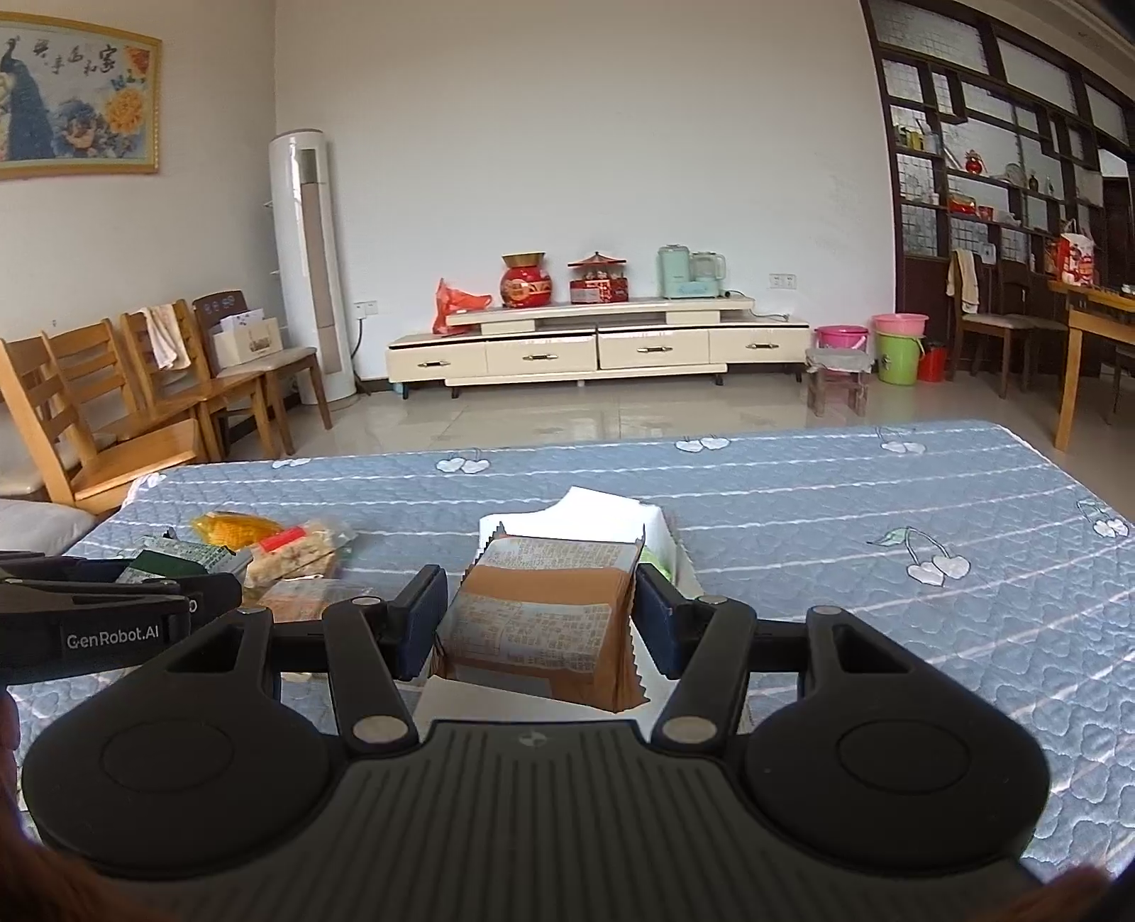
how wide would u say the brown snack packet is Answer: 0.042 m.
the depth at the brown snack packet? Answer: 0.113 m.
